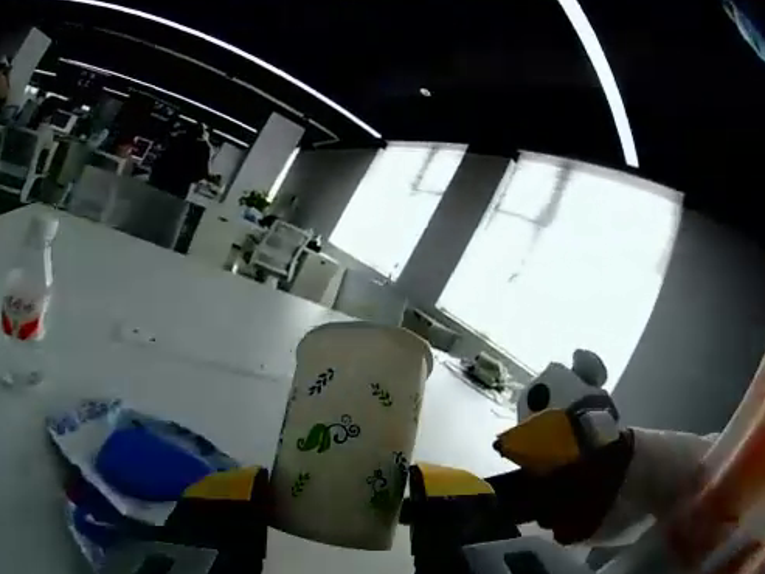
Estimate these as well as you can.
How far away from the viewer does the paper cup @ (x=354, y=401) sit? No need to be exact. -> 11 cm or so.
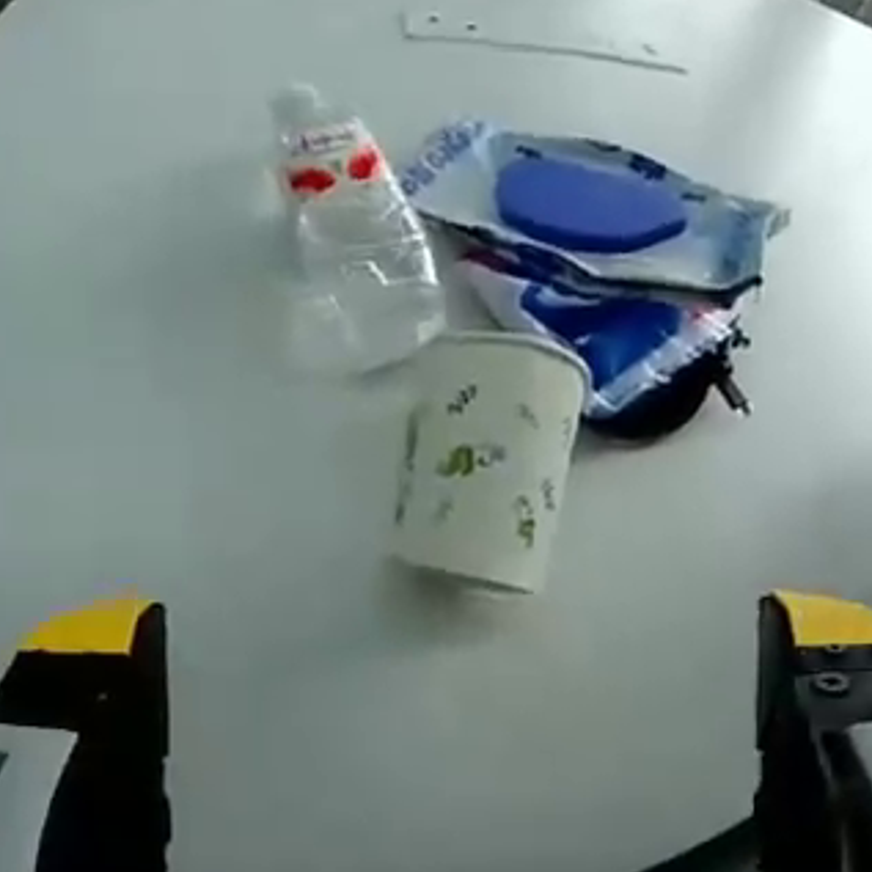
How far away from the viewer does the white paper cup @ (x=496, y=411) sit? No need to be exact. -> 19 cm or so.
